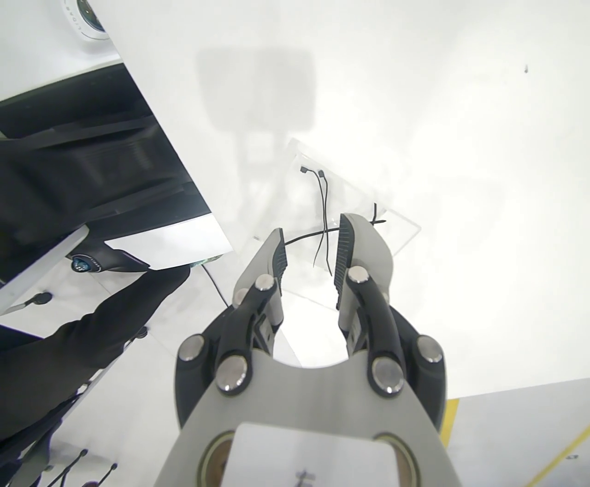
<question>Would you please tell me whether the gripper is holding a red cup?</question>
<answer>No, it isn't.</answer>
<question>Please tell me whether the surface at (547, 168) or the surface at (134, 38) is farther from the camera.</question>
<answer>The surface at (547, 168) is more distant.</answer>
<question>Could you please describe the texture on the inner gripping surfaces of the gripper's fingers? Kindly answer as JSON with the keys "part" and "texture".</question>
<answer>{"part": "inner gripping surfaces of the fingers", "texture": "ridged"}</answer>
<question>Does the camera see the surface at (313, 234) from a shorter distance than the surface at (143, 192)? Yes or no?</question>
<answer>Yes.</answer>
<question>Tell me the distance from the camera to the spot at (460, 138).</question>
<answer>It's about 14.5 centimetres away.</answer>
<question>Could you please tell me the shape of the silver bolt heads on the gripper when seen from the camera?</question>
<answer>They are round.</answer>
